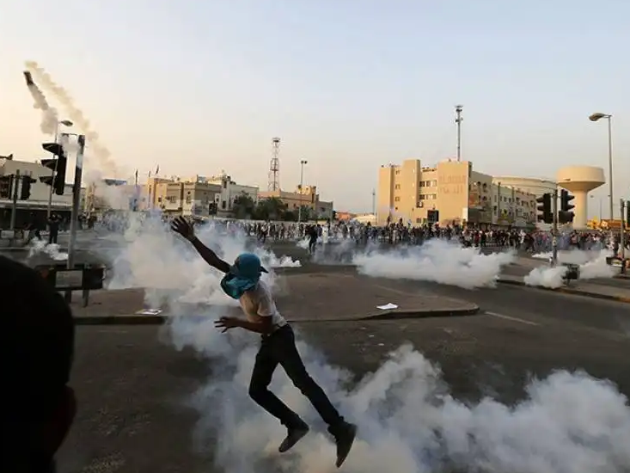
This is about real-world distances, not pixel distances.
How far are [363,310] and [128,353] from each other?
16.3 ft

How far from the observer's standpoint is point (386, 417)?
4240 millimetres

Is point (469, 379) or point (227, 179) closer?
point (469, 379)

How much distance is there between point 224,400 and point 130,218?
44.3 feet

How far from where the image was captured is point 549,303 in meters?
12.3

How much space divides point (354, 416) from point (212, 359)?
8.27ft

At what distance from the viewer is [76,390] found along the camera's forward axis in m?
4.73

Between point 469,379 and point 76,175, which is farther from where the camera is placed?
point 76,175

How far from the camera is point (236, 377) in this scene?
533 centimetres

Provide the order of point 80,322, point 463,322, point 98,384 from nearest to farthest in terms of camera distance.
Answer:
point 98,384 → point 80,322 → point 463,322

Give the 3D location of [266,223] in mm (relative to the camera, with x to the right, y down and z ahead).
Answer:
(-4468, -1229, 44261)

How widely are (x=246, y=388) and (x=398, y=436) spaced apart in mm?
1802

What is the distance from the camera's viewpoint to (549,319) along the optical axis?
9.95m

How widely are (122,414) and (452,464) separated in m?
2.82

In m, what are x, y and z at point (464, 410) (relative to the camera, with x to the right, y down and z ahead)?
(1.37, 1.59, 4.40)

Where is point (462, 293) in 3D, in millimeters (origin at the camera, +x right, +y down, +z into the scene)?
(4189, 1623, 13652)

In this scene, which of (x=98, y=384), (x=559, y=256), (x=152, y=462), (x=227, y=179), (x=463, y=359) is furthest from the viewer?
(x=227, y=179)

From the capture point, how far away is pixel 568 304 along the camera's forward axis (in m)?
12.2

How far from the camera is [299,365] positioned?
355 centimetres

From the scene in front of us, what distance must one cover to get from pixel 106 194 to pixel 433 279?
11272 mm

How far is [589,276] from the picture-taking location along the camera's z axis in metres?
19.2

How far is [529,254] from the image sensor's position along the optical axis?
1338 inches

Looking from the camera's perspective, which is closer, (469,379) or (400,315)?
(469,379)
